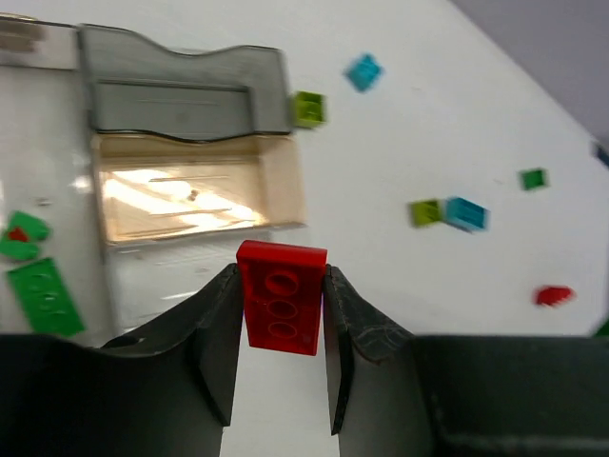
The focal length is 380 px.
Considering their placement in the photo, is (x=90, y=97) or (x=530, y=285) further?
(x=530, y=285)

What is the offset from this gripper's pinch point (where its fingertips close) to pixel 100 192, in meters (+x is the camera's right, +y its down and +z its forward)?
(-0.138, -0.045, 0.120)

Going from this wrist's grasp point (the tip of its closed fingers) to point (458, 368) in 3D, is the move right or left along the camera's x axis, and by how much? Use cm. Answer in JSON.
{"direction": "right", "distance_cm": 1.9}

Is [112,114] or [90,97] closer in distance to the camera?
[90,97]

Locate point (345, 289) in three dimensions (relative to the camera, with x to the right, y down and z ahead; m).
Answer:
(0.015, 0.017, 0.114)

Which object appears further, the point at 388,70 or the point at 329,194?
the point at 388,70

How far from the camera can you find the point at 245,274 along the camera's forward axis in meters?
0.137

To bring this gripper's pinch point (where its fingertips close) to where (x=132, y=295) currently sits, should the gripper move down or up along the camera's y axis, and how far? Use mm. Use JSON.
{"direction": "down", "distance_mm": 38}

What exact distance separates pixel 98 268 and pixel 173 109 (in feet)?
0.516

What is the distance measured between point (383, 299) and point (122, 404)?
427 millimetres

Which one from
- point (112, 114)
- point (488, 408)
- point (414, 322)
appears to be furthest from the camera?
point (414, 322)

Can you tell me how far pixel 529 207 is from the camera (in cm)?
61.7

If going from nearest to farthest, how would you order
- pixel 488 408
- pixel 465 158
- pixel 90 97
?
pixel 488 408 → pixel 90 97 → pixel 465 158

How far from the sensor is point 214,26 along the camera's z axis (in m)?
0.371

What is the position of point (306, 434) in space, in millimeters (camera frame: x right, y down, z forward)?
(10, 216, 396)

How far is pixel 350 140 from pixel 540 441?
17.19 inches

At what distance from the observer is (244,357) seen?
0.368m

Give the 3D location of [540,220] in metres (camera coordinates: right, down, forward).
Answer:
(0.415, -0.020, 0.631)

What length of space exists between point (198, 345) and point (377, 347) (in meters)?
0.037

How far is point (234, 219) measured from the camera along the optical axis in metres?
0.370

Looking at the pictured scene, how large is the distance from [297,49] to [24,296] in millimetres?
353

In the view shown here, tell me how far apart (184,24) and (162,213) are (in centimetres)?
18.5

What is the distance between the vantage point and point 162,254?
1.103ft

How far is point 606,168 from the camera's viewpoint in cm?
75.8

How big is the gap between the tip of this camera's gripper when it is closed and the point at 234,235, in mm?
228

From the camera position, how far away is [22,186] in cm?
28.8

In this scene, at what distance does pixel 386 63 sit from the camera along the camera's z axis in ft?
1.570
